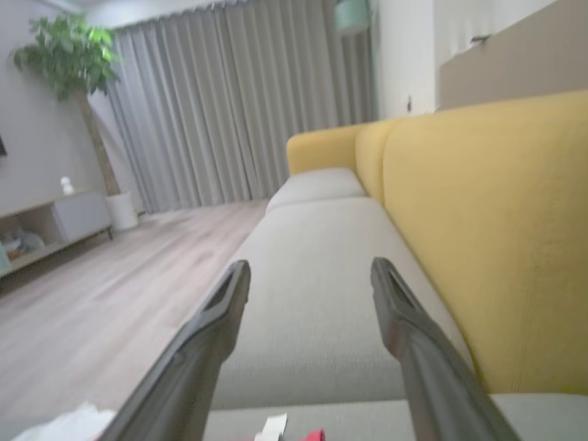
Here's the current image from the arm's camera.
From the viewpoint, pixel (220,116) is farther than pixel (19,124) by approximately three feet.
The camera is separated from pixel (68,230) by eight feet.
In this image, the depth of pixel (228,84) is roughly eleven feet.
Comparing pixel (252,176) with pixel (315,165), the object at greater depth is pixel (252,176).
